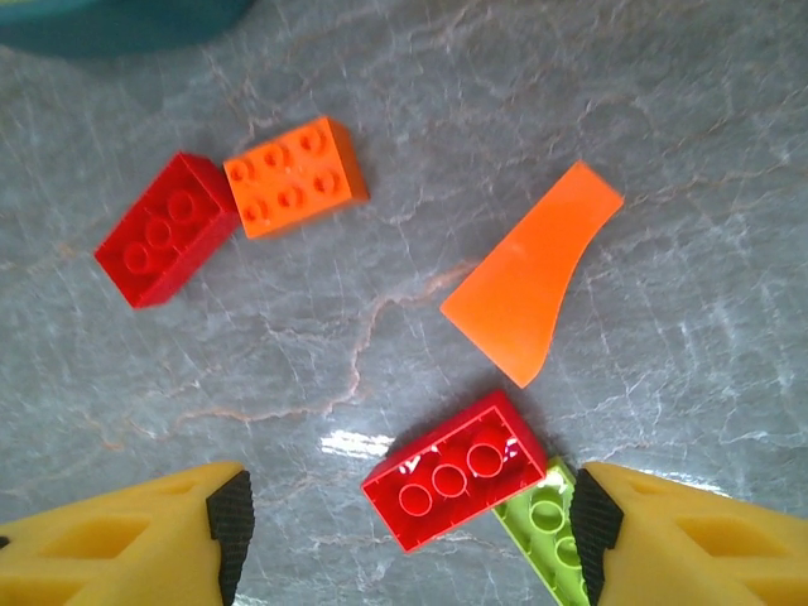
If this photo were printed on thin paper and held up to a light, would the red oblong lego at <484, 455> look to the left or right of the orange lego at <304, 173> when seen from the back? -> left
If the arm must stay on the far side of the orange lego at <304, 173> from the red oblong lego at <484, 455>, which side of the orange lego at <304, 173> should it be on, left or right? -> left
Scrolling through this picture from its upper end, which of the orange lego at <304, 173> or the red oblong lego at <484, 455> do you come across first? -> the orange lego
